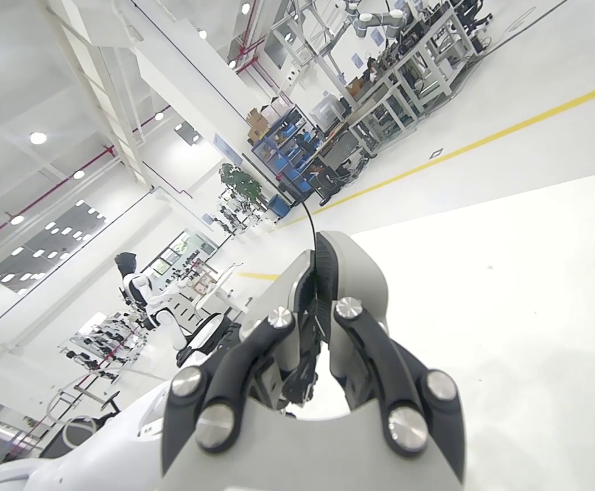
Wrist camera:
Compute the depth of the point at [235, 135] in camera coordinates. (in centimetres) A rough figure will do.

I'd estimate 485 cm.

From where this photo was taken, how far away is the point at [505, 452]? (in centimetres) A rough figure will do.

The camera is 24 cm from the point at [505, 452].

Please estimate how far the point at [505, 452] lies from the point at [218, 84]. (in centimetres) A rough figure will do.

Roughly 577 cm in a straight line.

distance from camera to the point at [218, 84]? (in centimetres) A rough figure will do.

It's roughly 478 cm from the lens.

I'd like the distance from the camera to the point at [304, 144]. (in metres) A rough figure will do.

Approximately 4.91 m.

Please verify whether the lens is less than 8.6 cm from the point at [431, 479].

Yes

